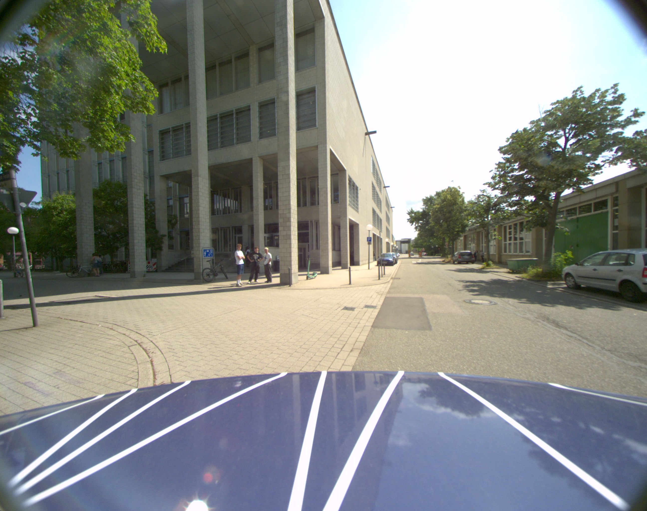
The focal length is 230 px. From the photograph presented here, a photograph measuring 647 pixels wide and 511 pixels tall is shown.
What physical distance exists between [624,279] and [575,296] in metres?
1.73

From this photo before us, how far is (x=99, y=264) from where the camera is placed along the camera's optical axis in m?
16.1

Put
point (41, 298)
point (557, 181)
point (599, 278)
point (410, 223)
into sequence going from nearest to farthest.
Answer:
point (599, 278)
point (41, 298)
point (557, 181)
point (410, 223)

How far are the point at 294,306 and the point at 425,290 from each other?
580 cm

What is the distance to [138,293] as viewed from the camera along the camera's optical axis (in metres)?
9.24

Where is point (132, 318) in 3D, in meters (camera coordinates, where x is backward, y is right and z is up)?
(-5.61, -4.76, -1.48)

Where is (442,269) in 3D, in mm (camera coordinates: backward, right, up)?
(-19922, 10340, -997)

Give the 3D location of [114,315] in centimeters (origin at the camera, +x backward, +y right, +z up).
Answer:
(-590, -545, -148)

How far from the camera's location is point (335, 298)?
8.37 metres

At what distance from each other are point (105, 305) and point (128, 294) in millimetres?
2466

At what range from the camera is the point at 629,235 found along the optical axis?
411 inches

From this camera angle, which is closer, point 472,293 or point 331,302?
point 331,302

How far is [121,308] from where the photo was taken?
6.64m

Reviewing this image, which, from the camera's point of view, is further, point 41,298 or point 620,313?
point 41,298

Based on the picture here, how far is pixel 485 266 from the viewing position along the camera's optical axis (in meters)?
19.4

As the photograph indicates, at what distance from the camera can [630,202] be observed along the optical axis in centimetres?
1039

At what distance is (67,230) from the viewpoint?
20731 millimetres

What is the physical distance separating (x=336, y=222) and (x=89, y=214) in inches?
824

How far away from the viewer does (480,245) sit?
3210cm

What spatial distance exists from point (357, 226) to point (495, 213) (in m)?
12.6

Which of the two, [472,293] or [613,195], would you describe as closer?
[472,293]

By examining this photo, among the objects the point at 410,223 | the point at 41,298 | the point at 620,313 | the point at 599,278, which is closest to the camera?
the point at 620,313

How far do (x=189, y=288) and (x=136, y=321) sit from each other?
5.66 meters
